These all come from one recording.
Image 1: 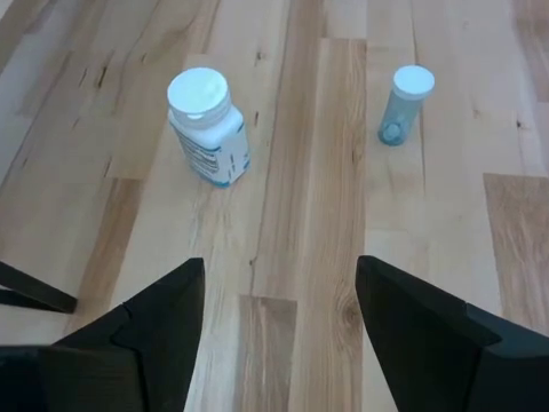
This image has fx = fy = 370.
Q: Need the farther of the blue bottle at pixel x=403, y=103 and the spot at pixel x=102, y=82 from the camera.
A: The spot at pixel x=102, y=82 is farther.
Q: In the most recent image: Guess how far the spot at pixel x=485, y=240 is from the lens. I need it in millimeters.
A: 270 mm from the camera.
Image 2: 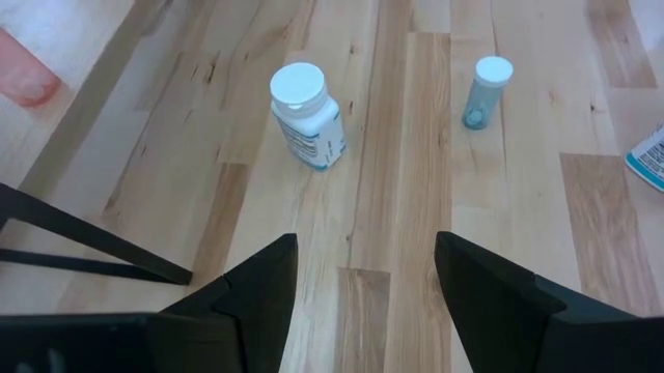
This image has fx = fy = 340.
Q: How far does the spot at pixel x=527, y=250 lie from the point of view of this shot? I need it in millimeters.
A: The spot at pixel x=527, y=250 sits about 246 mm away.
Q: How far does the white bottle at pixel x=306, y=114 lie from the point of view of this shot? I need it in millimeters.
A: I'd say 237 mm.
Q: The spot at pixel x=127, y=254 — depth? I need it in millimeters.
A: 199 mm.
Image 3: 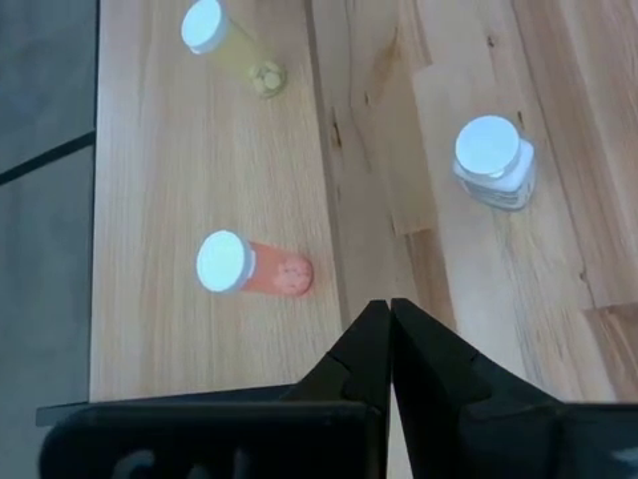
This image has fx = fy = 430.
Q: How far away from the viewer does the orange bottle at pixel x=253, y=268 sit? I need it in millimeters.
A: It's 190 mm away.
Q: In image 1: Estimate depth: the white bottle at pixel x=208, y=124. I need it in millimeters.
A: Somewhere near 233 mm.
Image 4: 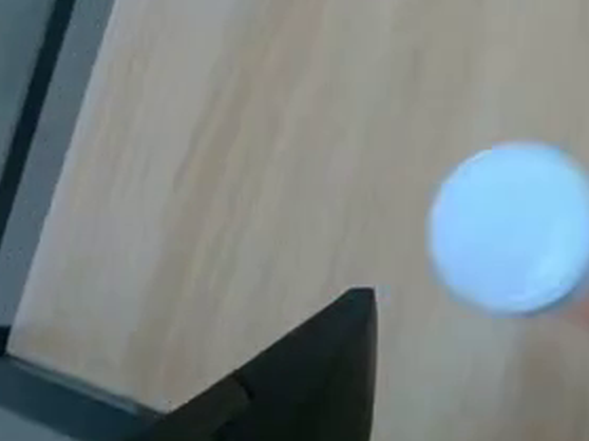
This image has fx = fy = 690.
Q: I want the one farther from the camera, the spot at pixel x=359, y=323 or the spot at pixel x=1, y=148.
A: The spot at pixel x=1, y=148, it's more distant.
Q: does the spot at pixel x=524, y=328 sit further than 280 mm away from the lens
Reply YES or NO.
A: NO
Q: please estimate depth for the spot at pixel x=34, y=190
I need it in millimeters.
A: It's about 1659 mm away.
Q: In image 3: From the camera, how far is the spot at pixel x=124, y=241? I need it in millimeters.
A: 311 mm, roughly.
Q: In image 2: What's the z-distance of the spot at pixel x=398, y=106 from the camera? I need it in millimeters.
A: 319 mm from the camera.
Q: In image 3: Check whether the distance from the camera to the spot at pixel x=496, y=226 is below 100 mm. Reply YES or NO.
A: NO
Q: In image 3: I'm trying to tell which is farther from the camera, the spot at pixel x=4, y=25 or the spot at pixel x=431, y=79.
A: The spot at pixel x=4, y=25 is further.
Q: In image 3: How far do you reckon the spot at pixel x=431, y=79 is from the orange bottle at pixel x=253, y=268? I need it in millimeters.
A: Roughly 280 mm.
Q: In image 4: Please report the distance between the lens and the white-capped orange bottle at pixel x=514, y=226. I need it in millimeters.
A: That's 98 mm.
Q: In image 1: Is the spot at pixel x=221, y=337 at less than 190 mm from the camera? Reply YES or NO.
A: NO
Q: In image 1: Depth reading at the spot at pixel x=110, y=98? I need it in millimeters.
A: It's roughly 342 mm from the lens.
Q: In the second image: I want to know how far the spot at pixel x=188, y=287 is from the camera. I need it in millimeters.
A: I'd estimate 263 mm.
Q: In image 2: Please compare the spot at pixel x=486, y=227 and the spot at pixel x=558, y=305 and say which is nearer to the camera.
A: Looks like the spot at pixel x=558, y=305.
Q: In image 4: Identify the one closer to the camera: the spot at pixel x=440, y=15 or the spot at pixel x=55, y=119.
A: The spot at pixel x=440, y=15 is in front.
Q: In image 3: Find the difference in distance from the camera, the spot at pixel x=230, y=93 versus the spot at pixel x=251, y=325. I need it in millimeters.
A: 43 mm behind.
